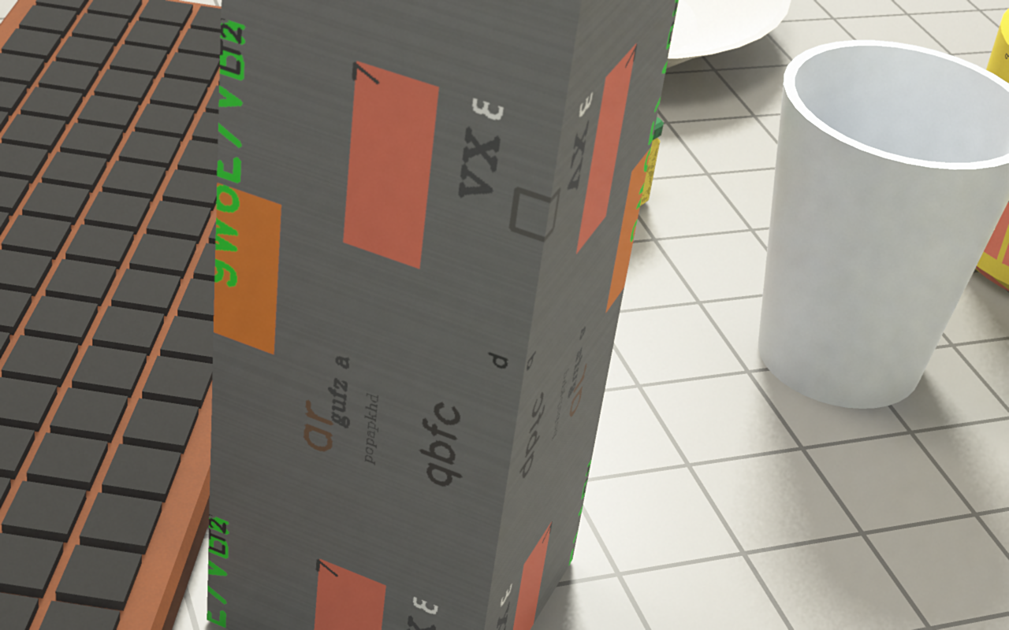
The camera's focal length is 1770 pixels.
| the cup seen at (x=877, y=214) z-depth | 48.0cm |
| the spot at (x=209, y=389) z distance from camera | 47.9cm |
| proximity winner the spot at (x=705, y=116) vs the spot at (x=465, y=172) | the spot at (x=465, y=172) |
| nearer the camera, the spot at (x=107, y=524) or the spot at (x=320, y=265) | the spot at (x=320, y=265) |
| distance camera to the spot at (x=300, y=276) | 35.9cm |
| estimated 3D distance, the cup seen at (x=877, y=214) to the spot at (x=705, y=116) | 19.3cm |
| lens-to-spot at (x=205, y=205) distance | 54.8cm |
